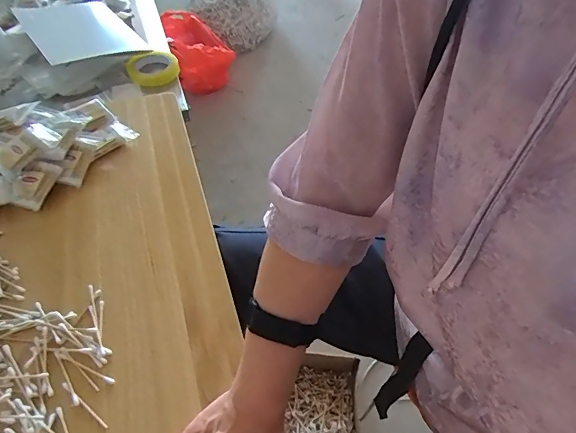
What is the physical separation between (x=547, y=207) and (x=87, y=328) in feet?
1.49

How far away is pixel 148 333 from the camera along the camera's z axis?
45.2cm

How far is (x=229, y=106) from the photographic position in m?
1.47

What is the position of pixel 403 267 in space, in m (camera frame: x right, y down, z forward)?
(0.084, 0.037, 0.283)

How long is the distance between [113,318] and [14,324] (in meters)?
0.11

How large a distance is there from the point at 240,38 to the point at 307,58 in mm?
320

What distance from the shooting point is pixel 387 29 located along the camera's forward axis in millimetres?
235

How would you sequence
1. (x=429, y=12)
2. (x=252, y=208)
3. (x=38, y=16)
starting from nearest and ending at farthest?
(x=429, y=12) < (x=38, y=16) < (x=252, y=208)

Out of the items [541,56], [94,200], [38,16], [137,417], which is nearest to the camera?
[541,56]

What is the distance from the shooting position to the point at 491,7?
178mm

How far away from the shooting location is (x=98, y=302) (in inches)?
18.57

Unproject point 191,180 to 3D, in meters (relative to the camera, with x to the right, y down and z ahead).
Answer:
(-0.147, -0.055, 0.597)

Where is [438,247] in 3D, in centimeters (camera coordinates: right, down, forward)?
(8.8, 1.8, 23.0)

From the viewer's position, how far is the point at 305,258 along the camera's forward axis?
0.33 meters

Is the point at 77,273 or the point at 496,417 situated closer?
the point at 496,417

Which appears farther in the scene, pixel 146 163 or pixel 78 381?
pixel 146 163

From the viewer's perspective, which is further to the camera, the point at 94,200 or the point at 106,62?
the point at 106,62

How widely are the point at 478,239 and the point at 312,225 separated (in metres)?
0.14

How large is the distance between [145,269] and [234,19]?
1391 millimetres

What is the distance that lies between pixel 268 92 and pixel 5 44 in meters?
0.90

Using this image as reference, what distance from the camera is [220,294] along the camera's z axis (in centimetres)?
48.3

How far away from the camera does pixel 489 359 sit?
0.719 ft

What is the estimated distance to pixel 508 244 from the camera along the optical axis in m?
0.19
